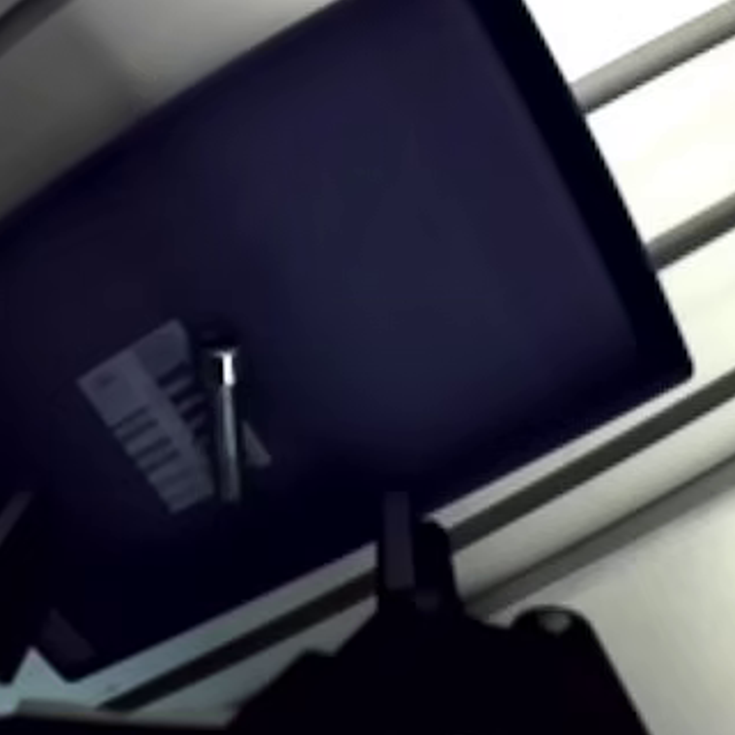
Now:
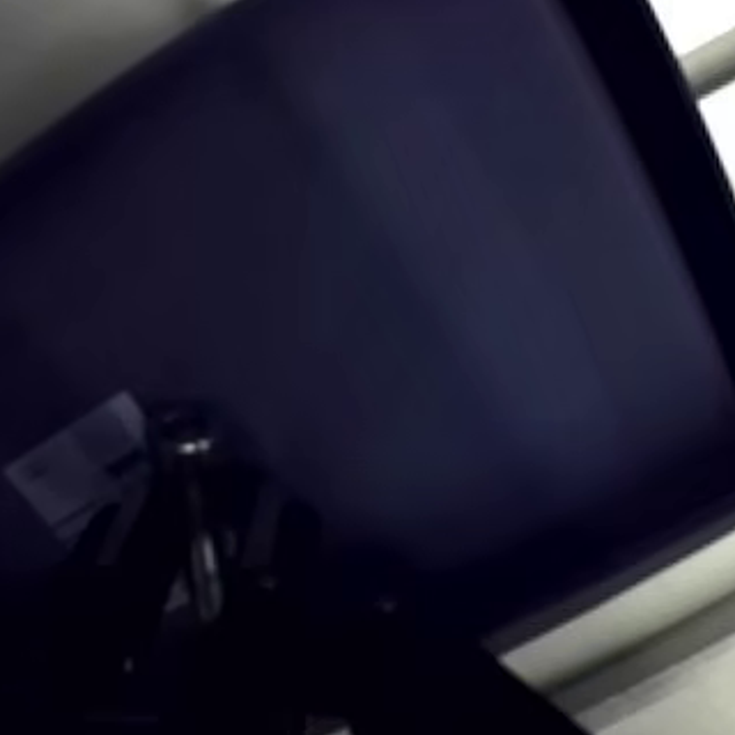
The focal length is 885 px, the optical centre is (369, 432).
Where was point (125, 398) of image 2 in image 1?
[174, 324]
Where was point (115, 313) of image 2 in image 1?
[171, 260]
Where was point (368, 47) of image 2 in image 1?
[355, 72]
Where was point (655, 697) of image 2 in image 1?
[587, 588]
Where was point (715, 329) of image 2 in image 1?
[611, 276]
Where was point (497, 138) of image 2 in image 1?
[445, 137]
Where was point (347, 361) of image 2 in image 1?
[338, 298]
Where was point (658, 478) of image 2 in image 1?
[574, 393]
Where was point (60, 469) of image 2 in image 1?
[121, 380]
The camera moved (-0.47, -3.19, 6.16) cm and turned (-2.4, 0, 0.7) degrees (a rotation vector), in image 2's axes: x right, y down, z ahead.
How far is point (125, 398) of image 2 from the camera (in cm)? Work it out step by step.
In image 1: (174, 324)
Lens distortion: too large to triangulate
Depth by eye ≈ 17.3 cm
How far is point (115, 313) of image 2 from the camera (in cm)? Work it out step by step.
In image 1: (171, 260)
Lens distortion: too large to triangulate
Depth by eye ≈ 16.5 cm
